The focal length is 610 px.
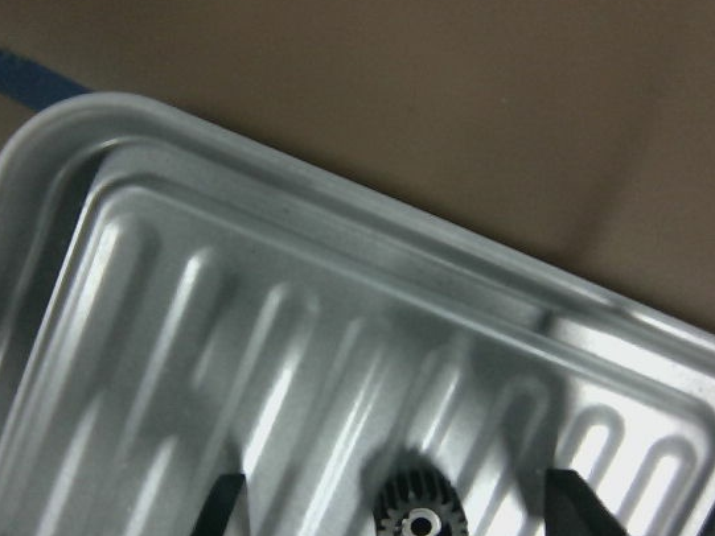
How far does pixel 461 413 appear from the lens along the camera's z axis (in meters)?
0.150

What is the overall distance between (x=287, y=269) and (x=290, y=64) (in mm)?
48

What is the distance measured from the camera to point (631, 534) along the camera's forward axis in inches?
6.07

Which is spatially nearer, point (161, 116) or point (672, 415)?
point (161, 116)

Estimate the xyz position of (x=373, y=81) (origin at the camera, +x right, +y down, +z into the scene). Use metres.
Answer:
(0.004, -0.043, 0.143)

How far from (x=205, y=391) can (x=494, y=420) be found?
0.232ft

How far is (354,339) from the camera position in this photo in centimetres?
14.7

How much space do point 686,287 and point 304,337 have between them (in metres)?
0.093

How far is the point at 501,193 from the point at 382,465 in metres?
0.072

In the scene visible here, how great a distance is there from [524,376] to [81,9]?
0.440 feet

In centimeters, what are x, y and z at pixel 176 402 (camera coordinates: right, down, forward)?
(-4.4, 3.3, 14.8)

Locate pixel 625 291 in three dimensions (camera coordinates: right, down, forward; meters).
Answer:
(0.065, 0.006, 0.149)

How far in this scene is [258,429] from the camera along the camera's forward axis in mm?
149

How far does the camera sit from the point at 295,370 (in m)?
0.148

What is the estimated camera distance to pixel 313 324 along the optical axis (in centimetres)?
14.7

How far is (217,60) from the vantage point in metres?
0.141

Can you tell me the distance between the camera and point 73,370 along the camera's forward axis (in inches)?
5.78

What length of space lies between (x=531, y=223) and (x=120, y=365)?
0.341 ft

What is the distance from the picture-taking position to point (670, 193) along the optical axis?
0.482 feet
